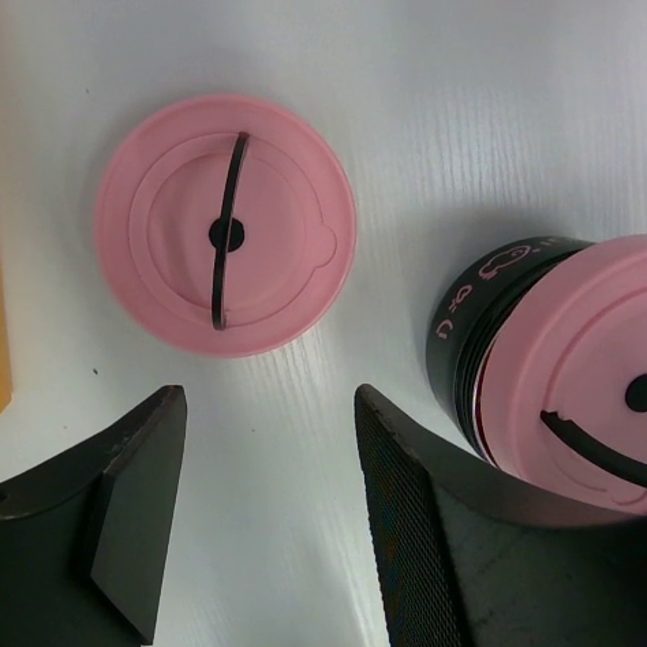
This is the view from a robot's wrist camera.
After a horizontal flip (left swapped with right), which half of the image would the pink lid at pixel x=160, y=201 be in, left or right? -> right
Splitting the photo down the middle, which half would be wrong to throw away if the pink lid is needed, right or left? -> left
